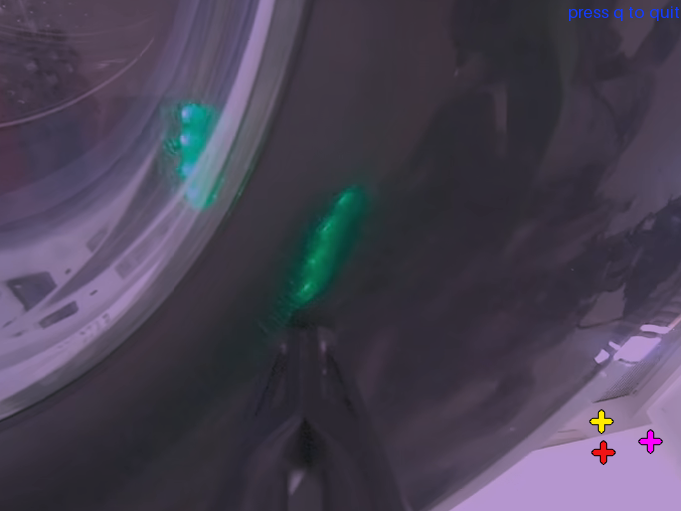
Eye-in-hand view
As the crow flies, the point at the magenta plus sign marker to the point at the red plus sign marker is 0.8 feet.
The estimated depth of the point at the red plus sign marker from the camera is 7.7 feet.
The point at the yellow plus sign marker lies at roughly 8.1 feet from the camera.
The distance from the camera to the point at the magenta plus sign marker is 7.8 feet.
